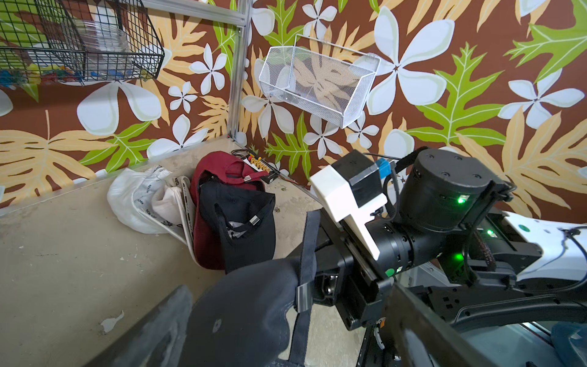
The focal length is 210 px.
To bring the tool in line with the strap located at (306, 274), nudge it right.
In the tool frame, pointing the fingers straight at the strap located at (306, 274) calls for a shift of 1 centimeter right and 5 centimeters down.
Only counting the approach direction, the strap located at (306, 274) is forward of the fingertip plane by 6 centimeters.
